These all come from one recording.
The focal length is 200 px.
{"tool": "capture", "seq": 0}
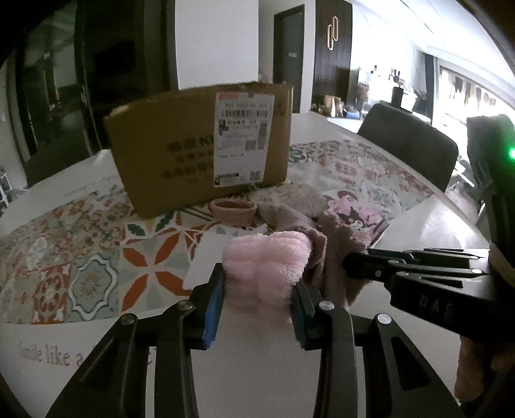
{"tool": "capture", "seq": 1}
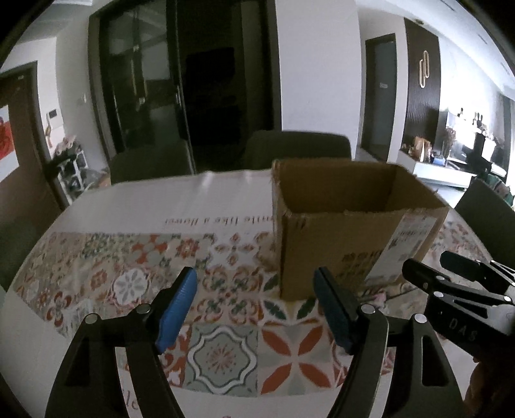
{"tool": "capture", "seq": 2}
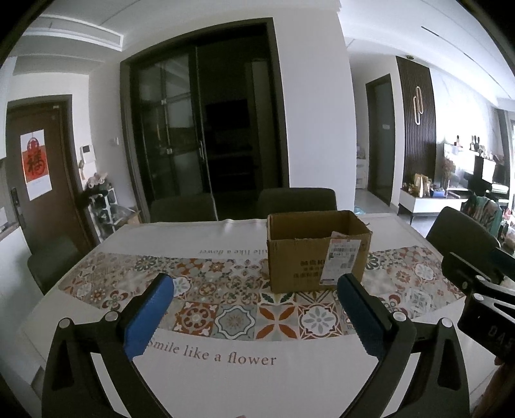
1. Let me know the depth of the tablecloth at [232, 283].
About 0.510 m from the camera.
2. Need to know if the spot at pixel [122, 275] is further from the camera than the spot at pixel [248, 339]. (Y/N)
Y
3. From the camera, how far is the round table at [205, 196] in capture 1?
Looks like 0.515 m.
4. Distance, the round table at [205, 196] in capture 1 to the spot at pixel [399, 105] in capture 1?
I get 2.775 m.
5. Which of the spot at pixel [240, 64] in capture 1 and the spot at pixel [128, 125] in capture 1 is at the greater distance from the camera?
the spot at pixel [128, 125] in capture 1
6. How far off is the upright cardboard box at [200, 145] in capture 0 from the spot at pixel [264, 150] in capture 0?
Straight line: 0.088 m.
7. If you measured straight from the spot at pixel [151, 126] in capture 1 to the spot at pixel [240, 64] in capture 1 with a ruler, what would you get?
Estimated: 0.879 m.
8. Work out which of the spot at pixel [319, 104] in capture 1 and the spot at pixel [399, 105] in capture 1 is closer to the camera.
That would be the spot at pixel [319, 104] in capture 1.
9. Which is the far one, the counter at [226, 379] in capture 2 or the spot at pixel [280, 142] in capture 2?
The spot at pixel [280, 142] in capture 2.
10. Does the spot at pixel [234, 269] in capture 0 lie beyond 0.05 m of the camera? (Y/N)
Y
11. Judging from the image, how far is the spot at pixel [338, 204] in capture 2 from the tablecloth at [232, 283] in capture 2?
About 1.438 m apart.
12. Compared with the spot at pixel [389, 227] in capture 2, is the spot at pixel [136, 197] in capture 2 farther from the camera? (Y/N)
Y
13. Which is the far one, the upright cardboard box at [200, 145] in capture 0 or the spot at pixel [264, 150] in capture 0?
The spot at pixel [264, 150] in capture 0, I'd say.
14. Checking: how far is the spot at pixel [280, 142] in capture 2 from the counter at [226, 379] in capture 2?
About 1.556 m.
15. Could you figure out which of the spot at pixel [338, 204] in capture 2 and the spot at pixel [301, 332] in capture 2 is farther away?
The spot at pixel [338, 204] in capture 2 lies farther out.
